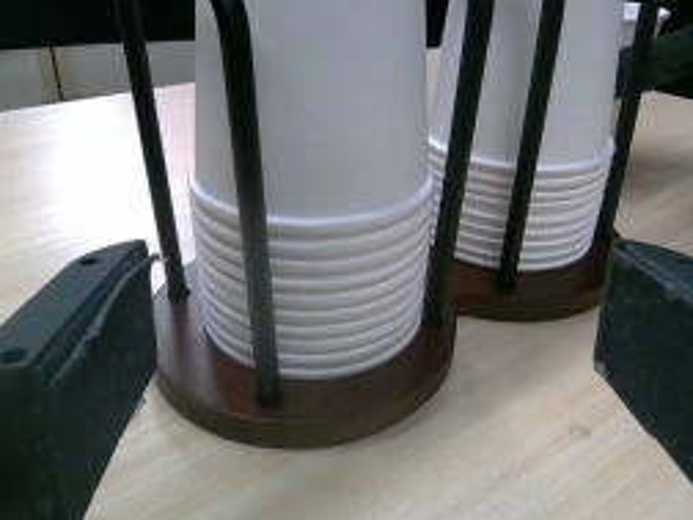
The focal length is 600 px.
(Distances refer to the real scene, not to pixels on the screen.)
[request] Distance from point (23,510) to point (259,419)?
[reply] approximately 10.3cm
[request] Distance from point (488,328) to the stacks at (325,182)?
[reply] approximately 10.3cm
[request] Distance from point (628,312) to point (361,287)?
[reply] approximately 8.5cm
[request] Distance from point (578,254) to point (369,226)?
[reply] approximately 12.1cm
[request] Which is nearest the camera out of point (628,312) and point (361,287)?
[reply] point (628,312)
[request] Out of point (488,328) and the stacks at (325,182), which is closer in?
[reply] the stacks at (325,182)
